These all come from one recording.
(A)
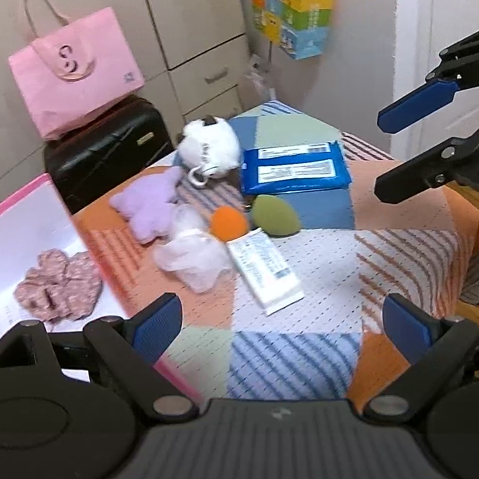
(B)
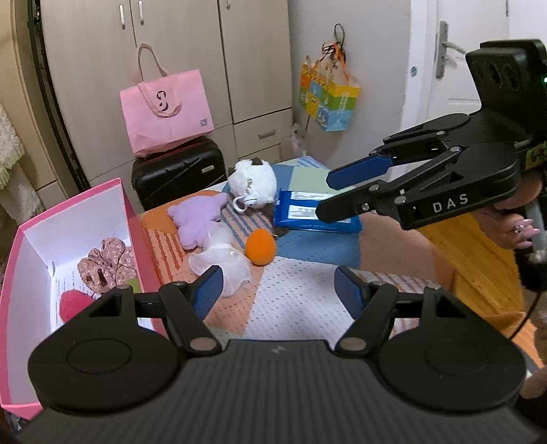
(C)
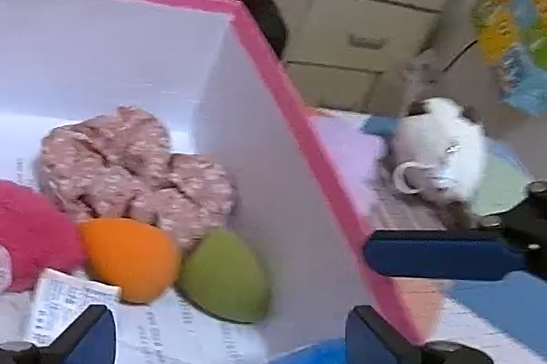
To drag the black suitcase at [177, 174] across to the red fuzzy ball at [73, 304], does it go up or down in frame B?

Down.

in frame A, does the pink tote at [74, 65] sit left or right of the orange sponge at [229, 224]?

Left.

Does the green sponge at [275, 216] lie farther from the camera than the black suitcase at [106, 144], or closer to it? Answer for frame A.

Closer.

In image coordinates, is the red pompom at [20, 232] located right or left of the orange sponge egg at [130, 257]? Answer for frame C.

Left.

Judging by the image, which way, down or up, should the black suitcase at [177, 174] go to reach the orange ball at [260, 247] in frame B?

Down.

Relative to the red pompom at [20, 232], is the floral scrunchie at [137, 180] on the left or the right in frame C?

Right.

